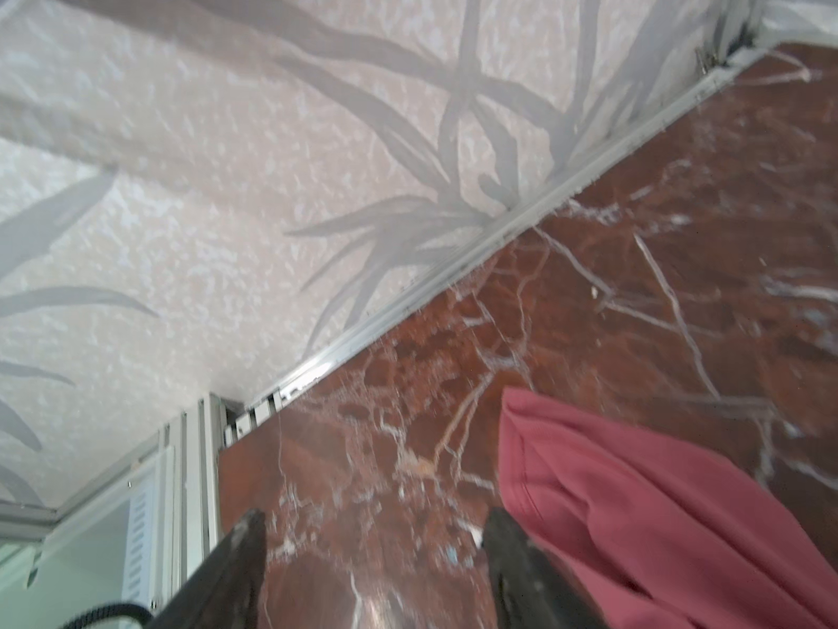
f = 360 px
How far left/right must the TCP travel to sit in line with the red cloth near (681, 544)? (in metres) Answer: right: 0.183 metres
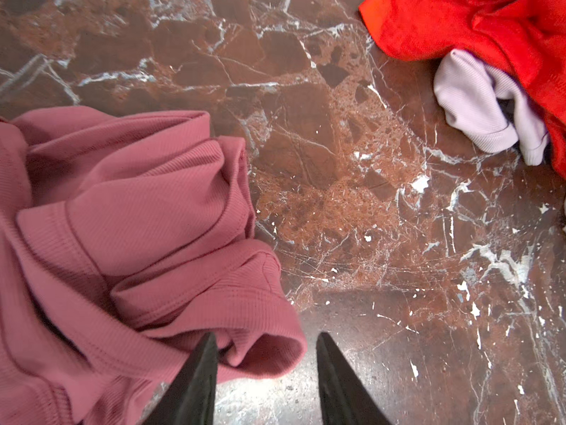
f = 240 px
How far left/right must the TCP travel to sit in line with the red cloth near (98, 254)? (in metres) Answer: left: 0.088 metres
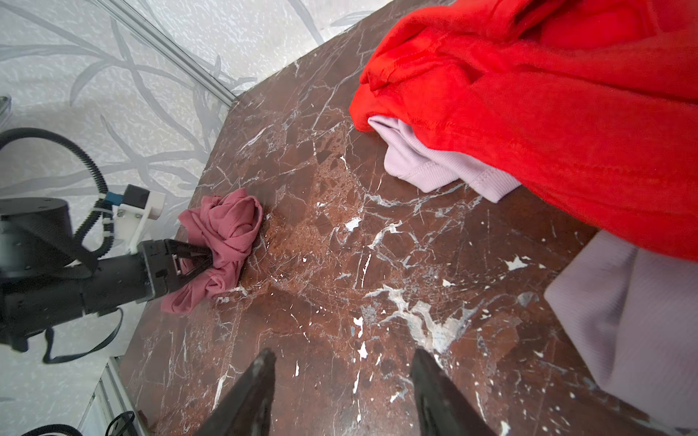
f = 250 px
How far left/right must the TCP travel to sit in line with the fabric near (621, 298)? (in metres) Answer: right: 0.159 metres
